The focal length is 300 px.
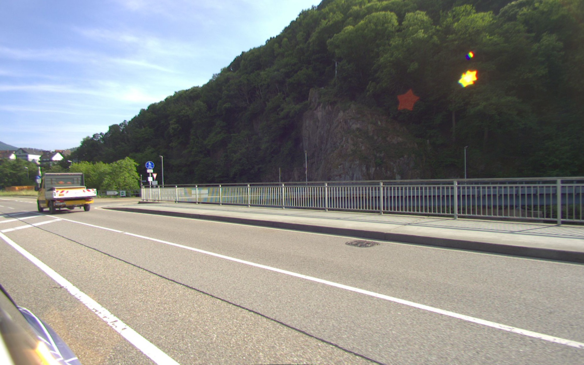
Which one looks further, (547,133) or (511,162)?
(511,162)

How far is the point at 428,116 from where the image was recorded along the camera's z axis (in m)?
68.6

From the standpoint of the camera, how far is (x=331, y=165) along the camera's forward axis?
67.9 meters

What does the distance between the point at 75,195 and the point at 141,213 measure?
3648 millimetres

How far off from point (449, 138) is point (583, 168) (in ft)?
75.5

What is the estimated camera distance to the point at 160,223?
39.3ft

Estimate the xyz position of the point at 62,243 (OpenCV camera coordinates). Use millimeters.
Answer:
(-6079, 1637, 8199)

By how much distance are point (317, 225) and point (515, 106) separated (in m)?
56.9

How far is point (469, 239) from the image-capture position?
646 cm

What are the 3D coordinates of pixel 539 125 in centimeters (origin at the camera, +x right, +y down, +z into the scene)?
(4613, -998, 5565)

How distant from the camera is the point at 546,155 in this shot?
5005 cm

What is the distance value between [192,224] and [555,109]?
7514 centimetres

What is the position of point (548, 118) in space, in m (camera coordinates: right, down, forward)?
(47.27, -11.14, 54.98)

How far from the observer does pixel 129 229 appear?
1070 cm

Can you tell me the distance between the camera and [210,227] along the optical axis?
10.7 m

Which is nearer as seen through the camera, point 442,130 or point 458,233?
point 458,233

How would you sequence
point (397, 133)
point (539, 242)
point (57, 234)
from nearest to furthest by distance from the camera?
1. point (539, 242)
2. point (57, 234)
3. point (397, 133)

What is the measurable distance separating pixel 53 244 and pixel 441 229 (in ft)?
33.5

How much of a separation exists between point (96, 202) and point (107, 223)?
242 inches

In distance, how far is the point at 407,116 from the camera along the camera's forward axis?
67375 millimetres

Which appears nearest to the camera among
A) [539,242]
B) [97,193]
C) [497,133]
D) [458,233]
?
[539,242]

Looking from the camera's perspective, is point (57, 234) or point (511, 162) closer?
point (57, 234)

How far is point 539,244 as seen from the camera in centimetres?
576
